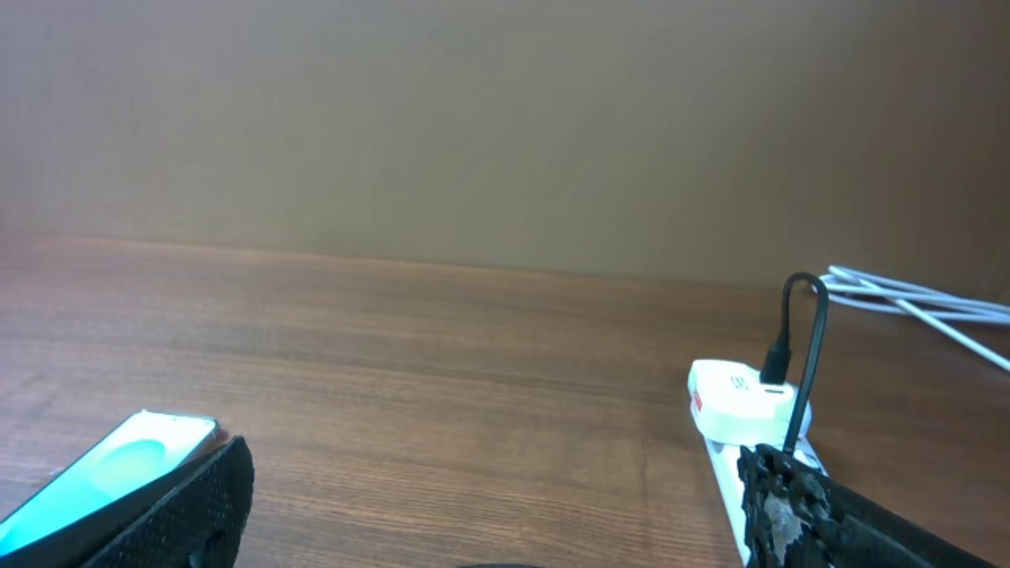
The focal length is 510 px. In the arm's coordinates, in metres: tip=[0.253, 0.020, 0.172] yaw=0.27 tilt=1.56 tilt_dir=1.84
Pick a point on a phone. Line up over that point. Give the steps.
Phone: at (155, 440)
Going straight down, the gripper lands: below the picture
Gap right in the picture ≈ -0.225 m
Gap up in the picture ≈ 0.189 m
Picture right, in the arm's axes = (cos(yaw), sin(yaw)) = (cos(0.27), sin(0.27)) = (0.964, 0.267)
Picture up, in the arm's axes = (-sin(yaw), cos(yaw)) = (-0.267, 0.964)
Move = gap right * picture right + gap up * picture up = -0.225 * (0.964, 0.267) + 0.189 * (-0.267, 0.964) = (-0.267, 0.122) m
Goal = tip + move = (0.253, 0.020) + (-0.267, 0.122) = (-0.014, 0.142) m
Length of the move = sqrt((-0.267)^2 + 0.122^2) = 0.294 m
Lined up already (within 0.02 m)? 0.294 >= 0.02, so no
